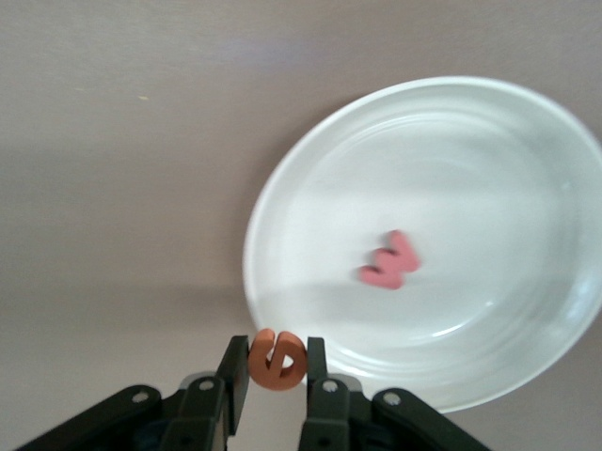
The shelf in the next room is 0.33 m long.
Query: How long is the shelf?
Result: 0.33 m
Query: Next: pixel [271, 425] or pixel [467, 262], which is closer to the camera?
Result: It looks like pixel [467, 262] is nearer.
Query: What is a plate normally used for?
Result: Holding or serving food
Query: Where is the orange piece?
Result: Between the gripper's black fingers
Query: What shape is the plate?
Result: The plate is round.
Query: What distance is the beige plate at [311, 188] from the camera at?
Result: Approximately 19.7 cm.
